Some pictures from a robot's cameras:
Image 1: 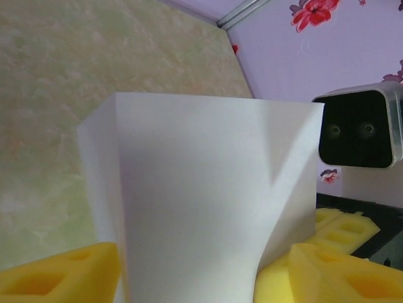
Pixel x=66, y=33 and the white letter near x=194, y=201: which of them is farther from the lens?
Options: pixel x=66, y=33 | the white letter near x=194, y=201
pixel x=66, y=33

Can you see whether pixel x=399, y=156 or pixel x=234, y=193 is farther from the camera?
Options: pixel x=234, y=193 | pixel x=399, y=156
pixel x=399, y=156

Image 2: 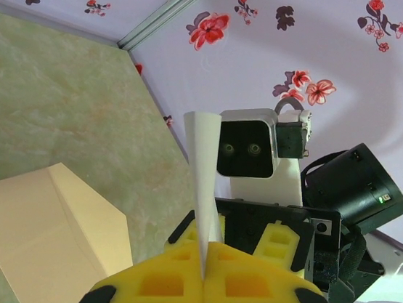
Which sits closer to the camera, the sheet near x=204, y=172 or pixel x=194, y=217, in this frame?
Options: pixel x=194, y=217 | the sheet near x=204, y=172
the sheet near x=204, y=172

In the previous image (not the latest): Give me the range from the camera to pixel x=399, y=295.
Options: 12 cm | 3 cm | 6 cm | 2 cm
6 cm

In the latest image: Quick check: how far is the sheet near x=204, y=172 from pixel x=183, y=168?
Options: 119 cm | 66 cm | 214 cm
66 cm

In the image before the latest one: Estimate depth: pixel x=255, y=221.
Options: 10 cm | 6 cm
10 cm

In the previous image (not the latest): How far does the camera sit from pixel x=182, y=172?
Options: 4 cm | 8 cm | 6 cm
8 cm

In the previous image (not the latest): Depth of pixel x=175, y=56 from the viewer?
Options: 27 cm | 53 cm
53 cm

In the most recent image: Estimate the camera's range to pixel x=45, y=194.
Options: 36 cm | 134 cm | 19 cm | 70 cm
36 cm

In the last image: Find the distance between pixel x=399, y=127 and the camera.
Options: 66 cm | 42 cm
66 cm

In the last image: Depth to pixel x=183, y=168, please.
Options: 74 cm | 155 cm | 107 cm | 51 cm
74 cm

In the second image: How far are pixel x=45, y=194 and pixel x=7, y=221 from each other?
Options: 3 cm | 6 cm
6 cm

